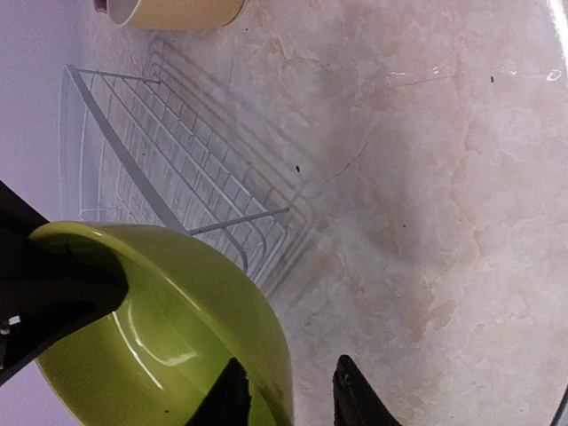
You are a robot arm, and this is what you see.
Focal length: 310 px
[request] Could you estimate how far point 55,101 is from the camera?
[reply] 0.491 m
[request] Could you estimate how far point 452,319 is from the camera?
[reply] 0.192 m
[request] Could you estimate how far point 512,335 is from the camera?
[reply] 0.164 m
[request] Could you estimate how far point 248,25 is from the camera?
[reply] 0.236 m
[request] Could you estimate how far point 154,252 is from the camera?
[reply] 0.075 m
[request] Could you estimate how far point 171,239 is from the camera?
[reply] 0.091 m
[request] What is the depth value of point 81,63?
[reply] 0.524 m
